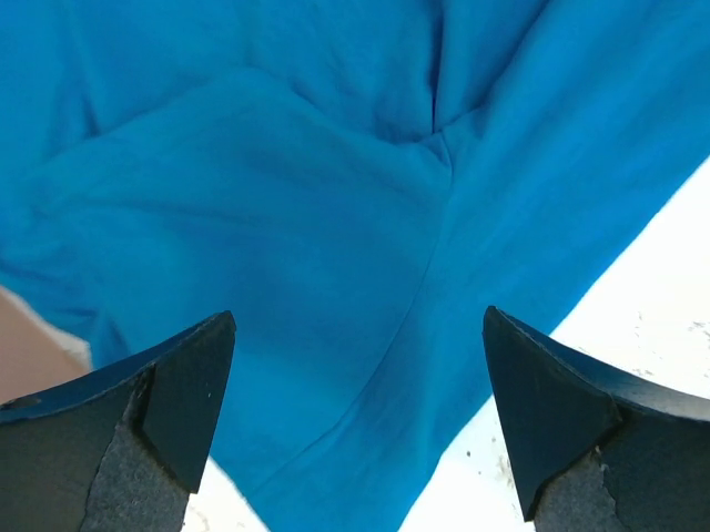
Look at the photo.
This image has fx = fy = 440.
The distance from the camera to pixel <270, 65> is 0.190 metres.
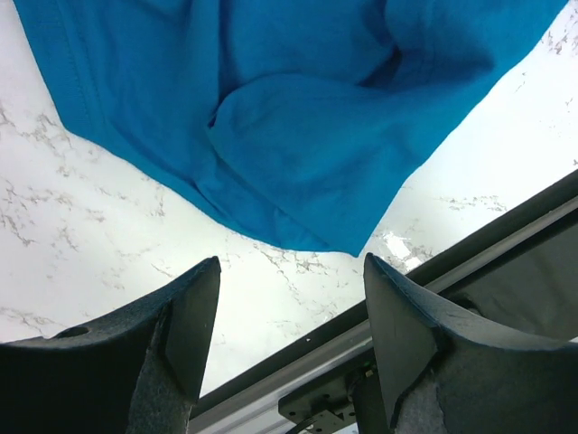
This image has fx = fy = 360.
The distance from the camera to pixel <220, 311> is 0.271 metres.
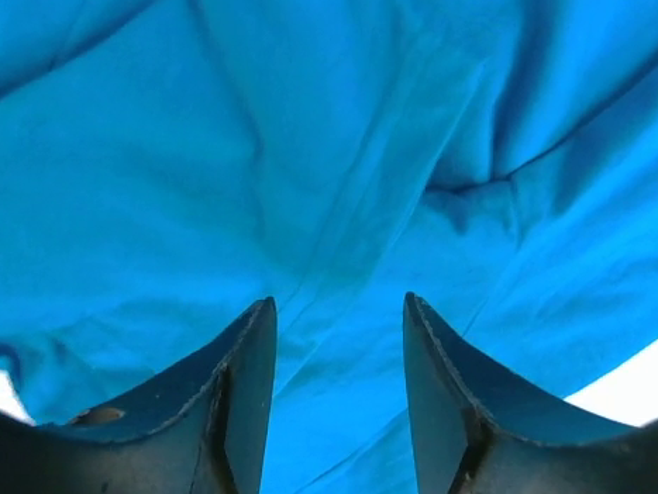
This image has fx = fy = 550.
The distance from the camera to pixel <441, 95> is 0.153 metres.
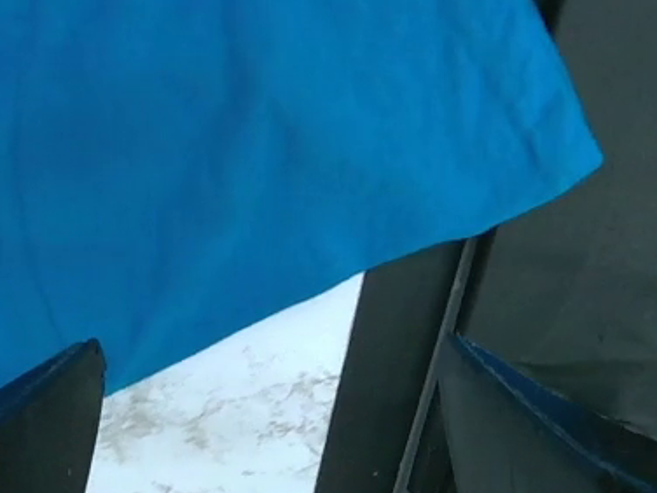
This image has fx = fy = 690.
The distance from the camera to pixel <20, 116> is 0.204 metres.
